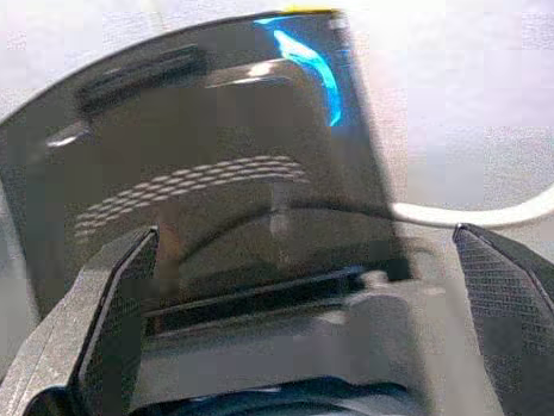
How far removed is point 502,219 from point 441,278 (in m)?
0.082

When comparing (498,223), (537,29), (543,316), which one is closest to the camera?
(543,316)

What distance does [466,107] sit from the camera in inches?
22.57

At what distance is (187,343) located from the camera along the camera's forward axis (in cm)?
50.6

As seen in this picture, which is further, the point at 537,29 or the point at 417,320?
the point at 537,29

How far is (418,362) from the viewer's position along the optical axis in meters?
0.322

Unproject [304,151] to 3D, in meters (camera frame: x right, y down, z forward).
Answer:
(0.026, -0.056, 0.469)

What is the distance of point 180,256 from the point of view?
20.45 inches

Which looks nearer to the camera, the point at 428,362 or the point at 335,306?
the point at 428,362

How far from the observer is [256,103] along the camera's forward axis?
0.470 metres

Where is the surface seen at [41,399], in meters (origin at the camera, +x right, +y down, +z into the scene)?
(-0.033, 0.026, 0.066)

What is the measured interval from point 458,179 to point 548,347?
21.23 inches

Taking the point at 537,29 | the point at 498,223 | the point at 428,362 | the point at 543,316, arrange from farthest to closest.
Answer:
the point at 537,29 > the point at 498,223 > the point at 428,362 > the point at 543,316

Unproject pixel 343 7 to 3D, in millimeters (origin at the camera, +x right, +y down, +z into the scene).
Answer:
(83, -251, 587)

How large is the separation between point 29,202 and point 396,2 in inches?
19.49

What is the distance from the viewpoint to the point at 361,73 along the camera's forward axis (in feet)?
1.942

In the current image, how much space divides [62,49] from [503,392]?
729mm

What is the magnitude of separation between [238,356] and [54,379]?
0.443 m

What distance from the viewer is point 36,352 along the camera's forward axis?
7.1cm

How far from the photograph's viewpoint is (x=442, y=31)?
56.7cm

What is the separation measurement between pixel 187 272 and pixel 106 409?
0.449 m

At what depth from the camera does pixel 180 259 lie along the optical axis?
1.706 feet
